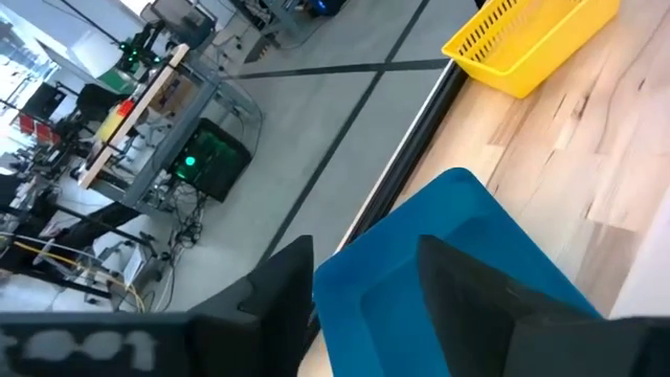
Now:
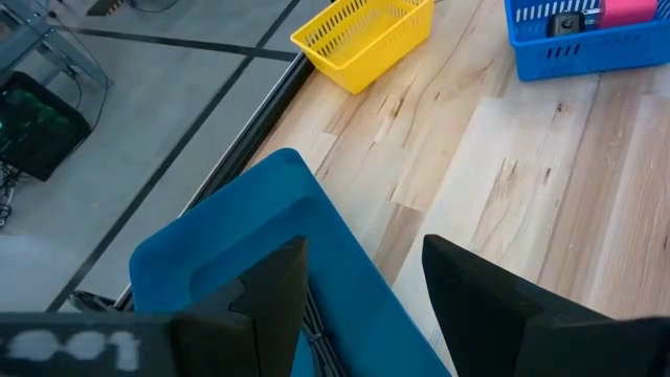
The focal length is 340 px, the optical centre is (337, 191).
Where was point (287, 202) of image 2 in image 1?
[455, 223]
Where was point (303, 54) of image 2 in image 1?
[454, 65]
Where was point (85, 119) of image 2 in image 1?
[247, 149]
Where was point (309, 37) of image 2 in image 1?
[461, 45]
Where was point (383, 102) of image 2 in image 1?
[561, 102]
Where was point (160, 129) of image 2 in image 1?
[305, 151]
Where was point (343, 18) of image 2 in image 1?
[499, 17]
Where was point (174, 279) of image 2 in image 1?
[347, 298]
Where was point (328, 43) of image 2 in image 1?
[482, 47]
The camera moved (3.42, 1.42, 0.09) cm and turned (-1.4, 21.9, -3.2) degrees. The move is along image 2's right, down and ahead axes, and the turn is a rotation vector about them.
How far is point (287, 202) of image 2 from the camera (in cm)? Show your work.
Match in image 1: (455, 223)
Lens distortion: small
With the camera's turn undone = (455, 223) rotated by (1.4, -21.9, 3.2) degrees = (319, 216)
Disparity in x = 319 - 287 = 32 px
Pixels from centre = 319 - 337 = -18 px
Depth = (focal length · move right - pixels from centre · move ahead) / disparity = (340 · 3.42 - (-18) · 0.09) / 32 = (1162.8 - (-1.62)) / 32 = 1164.42 / 32 = 36.4 cm
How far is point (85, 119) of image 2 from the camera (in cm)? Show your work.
Match in image 1: (247, 149)
Lens distortion: small
With the camera's turn undone = (247, 149) rotated by (1.4, -21.9, 3.2) degrees = (86, 121)
Disparity in y = 121 - 119 = 2 px, too small to triangulate
Depth by eye ≈ 226.2 cm
